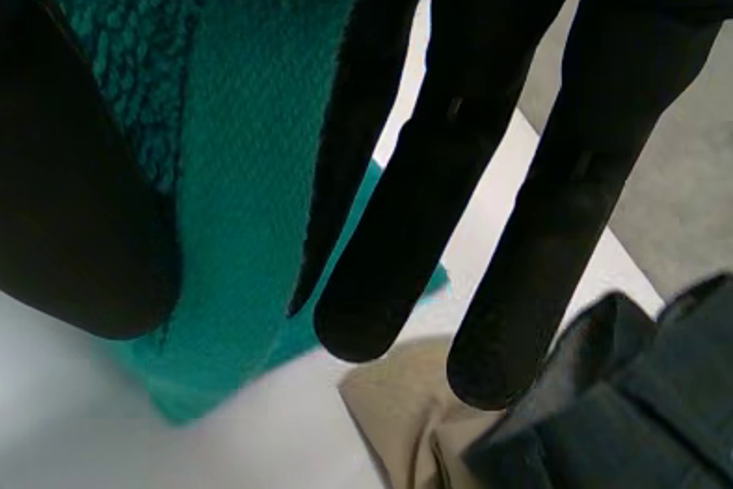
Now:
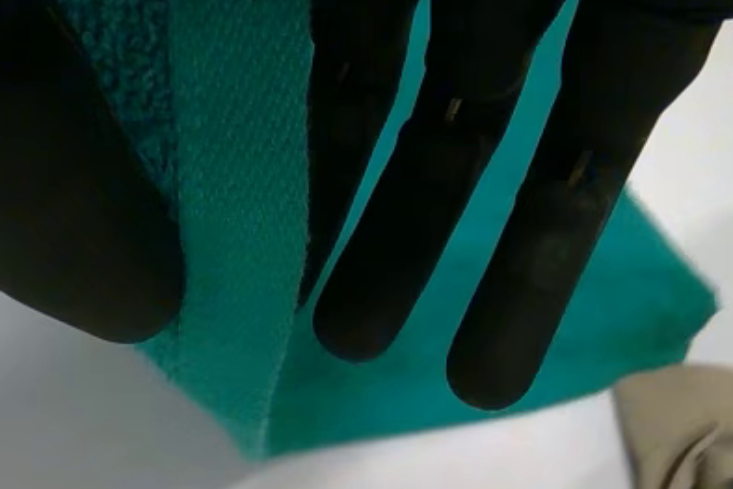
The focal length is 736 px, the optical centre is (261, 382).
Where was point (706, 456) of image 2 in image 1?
[436, 434]
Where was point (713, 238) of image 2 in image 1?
hidden
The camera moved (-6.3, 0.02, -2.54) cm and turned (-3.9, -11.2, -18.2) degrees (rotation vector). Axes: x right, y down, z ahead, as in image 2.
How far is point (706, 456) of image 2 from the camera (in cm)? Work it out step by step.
In image 1: (436, 434)
Lens distortion: small
Without the rotation = (436, 434) rotated by (3.9, 11.2, 18.2) degrees = (574, 465)
Parallax in x = 574 - 706 = -132 px
Pixels from centre = 574 - 261 = 313 px
Depth = (focal length * move right - pixels from centre * move ahead) / parallax = (736 * (-6.3) - 313 * (-2.54)) / (-132) = (-4636.8 - (-795.02)) / (-132) = -3841.78 / (-132) = 29.1 cm
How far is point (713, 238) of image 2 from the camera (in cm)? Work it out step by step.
In image 1: hidden, so can't triangulate
Depth by eye ~ 40.5 cm
